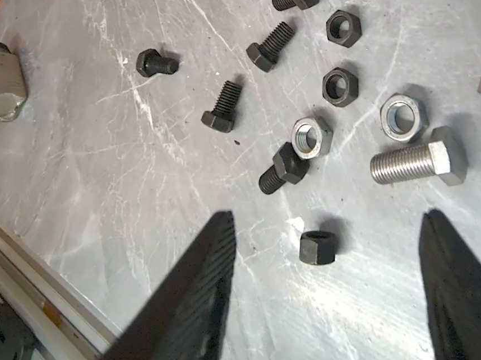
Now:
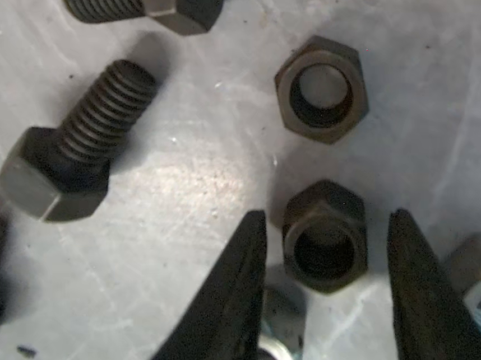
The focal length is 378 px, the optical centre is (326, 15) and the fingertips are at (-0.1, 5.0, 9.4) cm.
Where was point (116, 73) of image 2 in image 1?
[281, 26]
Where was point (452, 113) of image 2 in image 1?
[393, 41]
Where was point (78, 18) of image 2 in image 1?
[274, 6]
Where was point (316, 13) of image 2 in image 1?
[347, 6]
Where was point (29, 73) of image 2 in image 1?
[258, 32]
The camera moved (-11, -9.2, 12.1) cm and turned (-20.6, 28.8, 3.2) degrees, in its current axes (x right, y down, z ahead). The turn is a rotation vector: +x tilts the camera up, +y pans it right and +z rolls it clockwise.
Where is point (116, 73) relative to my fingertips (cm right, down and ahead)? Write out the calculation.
In image 1: (281, 26)
Lens distortion: small
Corrected for the turn = (281, 26) rotated by (20.6, -28.8, -3.2) degrees = (38, -122)
Disparity in y = -122 - 73 = -195 px
Pixels from centre = -122 - 15 = -137 px
Depth = (focal length * move down - pixels from centre * move ahead) / disparity = (378 * (-9.2) - (-137) * 12.1) / (-195) = (-3477.6 - (-1657.7)) / (-195) = -1819.9 / (-195) = 9.3 cm
Right of the camera = (x - centre x) * depth / focal length = (116 - 326) * 9.3 / 378 = -5.2 cm
Down from the camera = (y - centre y) * depth / focal length = (73 - 15) * 9.3 / 378 = 1.4 cm
From the fingertips = (right, down, depth) - fingertips = (-5.2, 1.4, 9.3) - (-0.1, 5.0, 9.4) = (-5.1, -3.6, -0.1) cm
Is that point where the fingertips would close? no
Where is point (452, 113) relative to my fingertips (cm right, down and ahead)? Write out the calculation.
In image 1: (393, 41)
Lens distortion: small
Corrected for the turn = (393, 41) rotated by (20.6, -28.8, -3.2) degrees = (191, -101)
Disparity in x = 191 - 452 = -261 px
Pixels from centre = 191 - 326 = -135 px
Depth = (focal length * move right - pixels from centre * move ahead) / disparity = (378 * (-11) - (-135) * 12.1) / (-261) = (-4158 - (-1633.5)) / (-261) = -2524.5 / (-261) = 9.7 cm
Right of the camera = (x - centre x) * depth / focal length = (452 - 326) * 9.7 / 378 = 3.2 cm
Down from the camera = (y - centre y) * depth / focal length = (113 - 15) * 9.7 / 378 = 2.5 cm
From the fingertips = (right, down, depth) - fingertips = (3.2, 2.5, 9.7) - (-0.1, 5.0, 9.4) = (3.3, -2.5, 0.3) cm
Is that point where the fingertips would close? no
